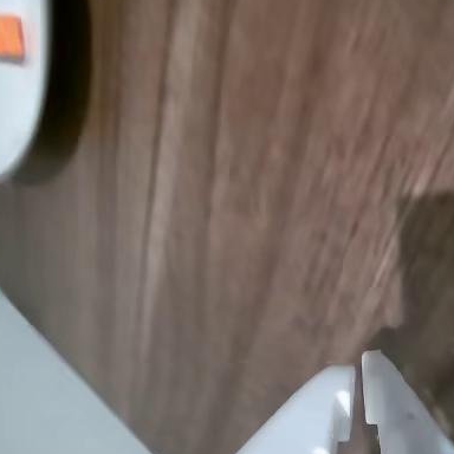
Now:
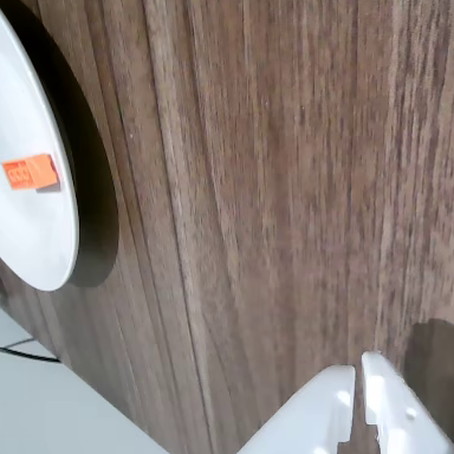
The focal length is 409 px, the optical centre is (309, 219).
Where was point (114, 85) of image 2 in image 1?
out of view
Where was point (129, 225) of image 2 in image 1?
[99, 123]
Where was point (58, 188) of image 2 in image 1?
[21, 63]
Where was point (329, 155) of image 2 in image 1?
[375, 97]
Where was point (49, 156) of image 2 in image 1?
[19, 22]
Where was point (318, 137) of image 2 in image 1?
[369, 73]
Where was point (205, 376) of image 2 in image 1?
[148, 308]
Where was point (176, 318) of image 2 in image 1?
[131, 240]
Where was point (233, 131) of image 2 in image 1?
[264, 43]
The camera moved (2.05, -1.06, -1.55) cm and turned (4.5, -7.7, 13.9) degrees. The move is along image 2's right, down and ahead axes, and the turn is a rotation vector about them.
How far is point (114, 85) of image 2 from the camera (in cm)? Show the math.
In image 1: out of view, so can't triangulate
Estimated depth ≈ 19.0 cm
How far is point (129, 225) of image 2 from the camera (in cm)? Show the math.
In image 1: (99, 123)
Lens distortion: small
Corrected for the turn = (99, 123) rotated by (-4.5, 7.7, -13.9) degrees = (154, 204)
Shift in x = 154 − 129 = 25 px
Pixels from centre = 154 − 309 = -155 px
Depth = (focal length × move right − pixels from centre × move ahead) ÷ shift = (409 × 2.05 − (-155) × (-1.55)) ÷ 25 = (838.45 − 240.25) ÷ 25 = 598.2 ÷ 25 = 23.9 cm
